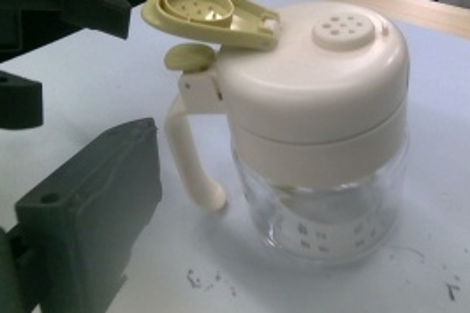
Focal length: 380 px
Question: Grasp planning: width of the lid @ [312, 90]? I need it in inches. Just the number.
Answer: 2.8

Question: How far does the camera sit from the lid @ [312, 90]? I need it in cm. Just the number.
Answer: 13.0

